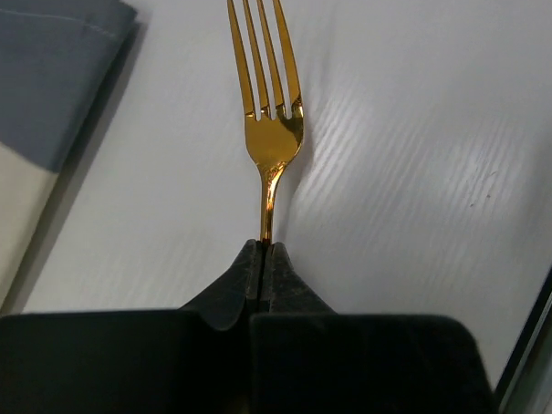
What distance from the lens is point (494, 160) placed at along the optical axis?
0.497 feet

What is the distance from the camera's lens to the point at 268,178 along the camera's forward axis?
14.8cm

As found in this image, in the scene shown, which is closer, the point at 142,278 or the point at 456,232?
the point at 456,232

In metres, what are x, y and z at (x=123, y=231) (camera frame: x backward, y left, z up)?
(-0.184, 0.078, -0.012)

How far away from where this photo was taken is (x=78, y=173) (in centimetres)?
19.2

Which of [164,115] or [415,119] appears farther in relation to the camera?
[164,115]

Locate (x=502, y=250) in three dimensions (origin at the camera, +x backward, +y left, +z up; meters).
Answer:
(-0.148, -0.096, -0.018)

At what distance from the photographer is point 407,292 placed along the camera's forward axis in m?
0.15

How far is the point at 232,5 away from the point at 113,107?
0.08 metres

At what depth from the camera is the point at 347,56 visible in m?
0.17

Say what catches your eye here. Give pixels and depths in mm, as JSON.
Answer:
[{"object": "gold fork", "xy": [273, 141], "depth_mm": 149}]

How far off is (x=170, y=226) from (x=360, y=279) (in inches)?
3.76

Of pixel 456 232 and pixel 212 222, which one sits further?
pixel 212 222

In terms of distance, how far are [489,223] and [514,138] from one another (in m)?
0.04

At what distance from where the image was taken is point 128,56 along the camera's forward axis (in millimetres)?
193

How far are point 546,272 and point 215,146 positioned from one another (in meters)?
0.16

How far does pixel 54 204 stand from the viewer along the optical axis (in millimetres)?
193

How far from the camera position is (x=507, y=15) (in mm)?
157
